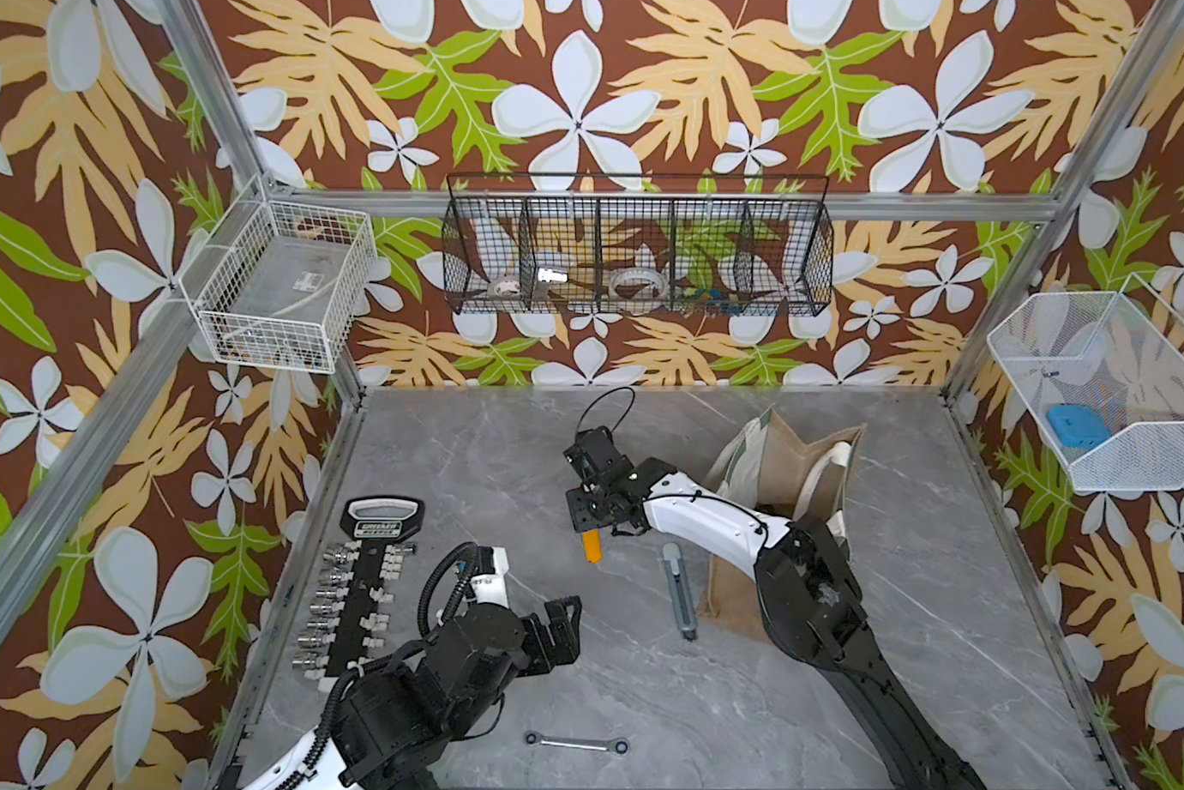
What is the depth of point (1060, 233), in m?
0.97
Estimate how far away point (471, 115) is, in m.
0.86
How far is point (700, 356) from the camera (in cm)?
120.7
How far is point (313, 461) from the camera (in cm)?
113.2
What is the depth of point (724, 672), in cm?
88.5
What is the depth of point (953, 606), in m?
0.95
